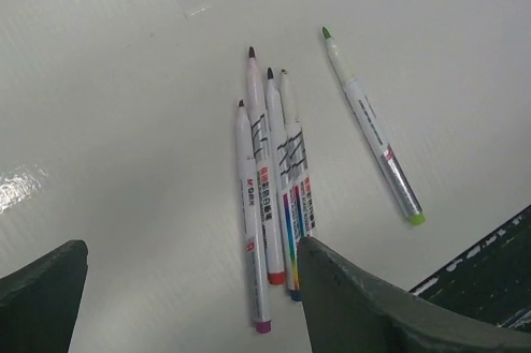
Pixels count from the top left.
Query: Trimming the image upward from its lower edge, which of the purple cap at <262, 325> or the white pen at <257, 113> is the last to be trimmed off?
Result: the white pen
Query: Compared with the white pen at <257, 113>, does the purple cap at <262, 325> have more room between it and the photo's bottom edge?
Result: no
